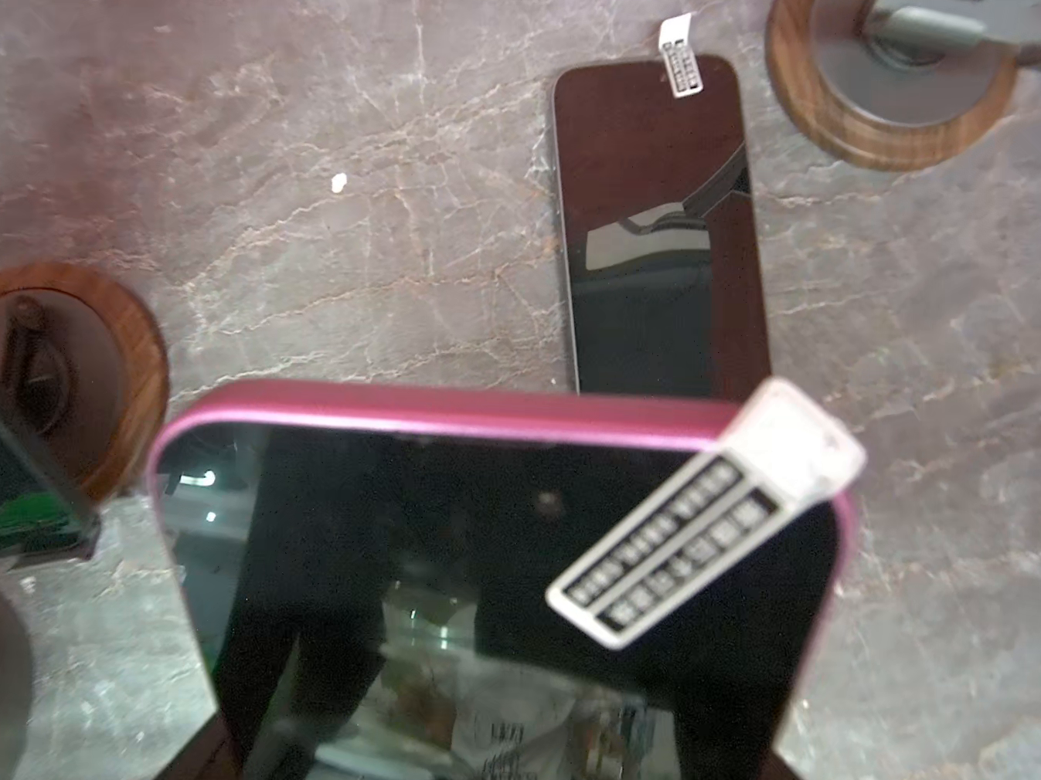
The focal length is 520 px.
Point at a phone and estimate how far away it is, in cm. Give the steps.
Position in the image: (653, 152)
Edges: (564, 243), (754, 225)
Size in the image = sqrt((754 - 564)**2 + (243 - 225)**2) = 191 px
Actual size ~ 7.1 cm
Depth = focal length * actual size / size in the image = 520 * 7.1 / 191 = 19.3 cm
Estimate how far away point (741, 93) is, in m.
0.208
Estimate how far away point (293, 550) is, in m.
0.058
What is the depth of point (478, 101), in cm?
20.9
